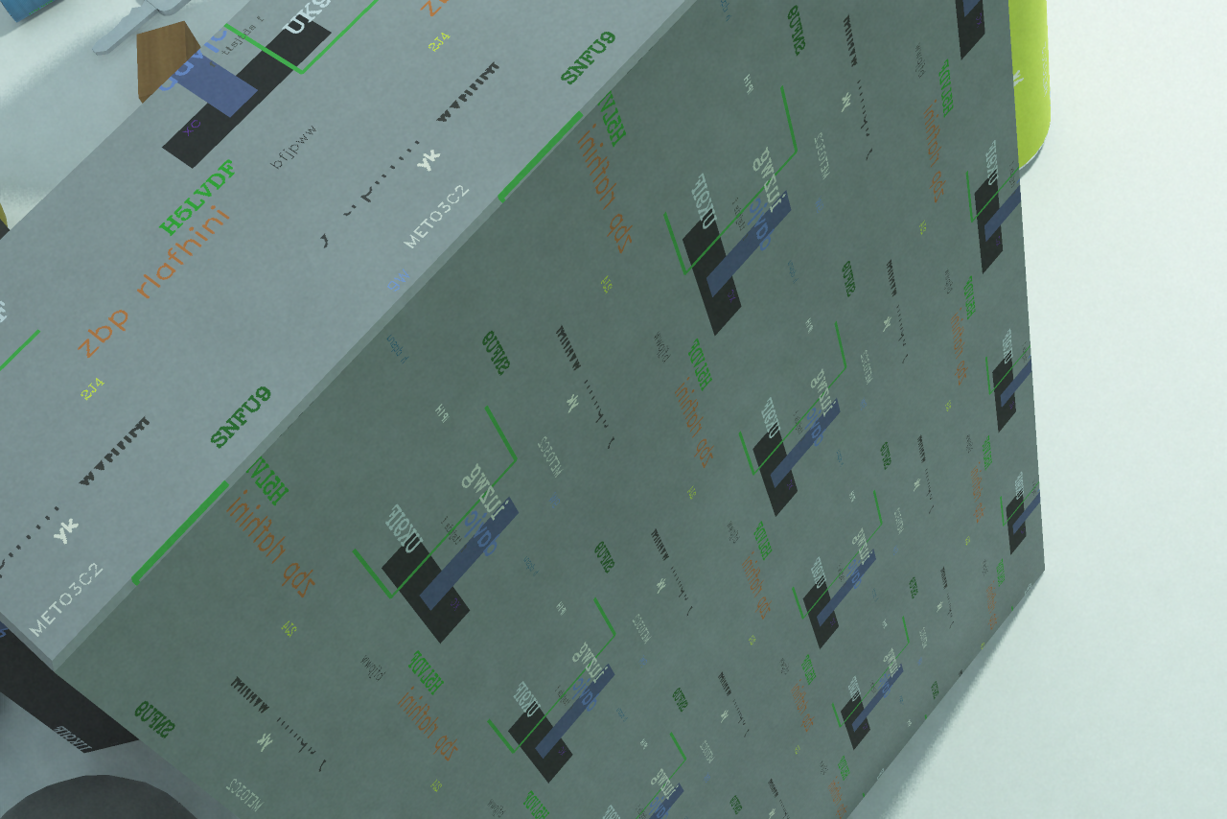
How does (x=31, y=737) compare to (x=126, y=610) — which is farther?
(x=31, y=737)

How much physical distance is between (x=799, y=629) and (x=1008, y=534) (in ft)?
0.324

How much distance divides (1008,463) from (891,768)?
0.327 feet

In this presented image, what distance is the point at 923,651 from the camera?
46.8 centimetres

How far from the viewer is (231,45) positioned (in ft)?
0.862

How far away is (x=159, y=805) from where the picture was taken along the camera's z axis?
486 millimetres

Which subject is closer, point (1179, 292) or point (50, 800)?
point (50, 800)

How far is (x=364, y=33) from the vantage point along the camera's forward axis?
25.8 cm

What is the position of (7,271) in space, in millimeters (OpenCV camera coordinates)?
(-81, -18, 251)

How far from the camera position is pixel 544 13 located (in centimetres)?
25.2

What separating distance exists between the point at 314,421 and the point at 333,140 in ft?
0.135

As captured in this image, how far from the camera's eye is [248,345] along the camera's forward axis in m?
0.236

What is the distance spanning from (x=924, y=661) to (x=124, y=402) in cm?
28.3

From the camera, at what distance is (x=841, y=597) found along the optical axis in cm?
40.5

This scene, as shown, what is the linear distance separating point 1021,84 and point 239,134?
340 mm

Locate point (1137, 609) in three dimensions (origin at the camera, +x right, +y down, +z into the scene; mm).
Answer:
(141, 54, 503)

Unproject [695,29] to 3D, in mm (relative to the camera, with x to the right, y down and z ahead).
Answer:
(11, -51, 252)

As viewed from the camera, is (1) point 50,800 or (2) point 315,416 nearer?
(2) point 315,416

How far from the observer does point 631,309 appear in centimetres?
27.6

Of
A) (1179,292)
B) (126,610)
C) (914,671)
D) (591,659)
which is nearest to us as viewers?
(126,610)

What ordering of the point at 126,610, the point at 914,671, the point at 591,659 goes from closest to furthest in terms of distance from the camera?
the point at 126,610 < the point at 591,659 < the point at 914,671

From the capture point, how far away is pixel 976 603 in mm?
481

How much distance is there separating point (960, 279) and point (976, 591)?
134 mm
